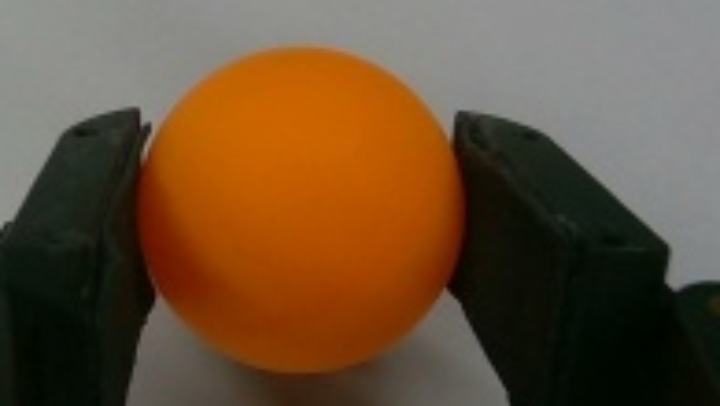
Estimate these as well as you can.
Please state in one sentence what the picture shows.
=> The picture shows an orange ball between the two dark jaws of a gripper against a plain grey background.
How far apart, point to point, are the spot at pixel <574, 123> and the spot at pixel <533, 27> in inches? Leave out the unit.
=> 0.9
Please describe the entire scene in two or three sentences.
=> A smooth orange ball is positioned between the two dark jaws of a gripper, one on its left and one on its right. The background is a plain, light grey surface, with a soft shadow visible beneath the ball.
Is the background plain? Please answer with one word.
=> Yes
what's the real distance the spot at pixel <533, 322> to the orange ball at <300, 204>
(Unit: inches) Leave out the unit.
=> 1.0
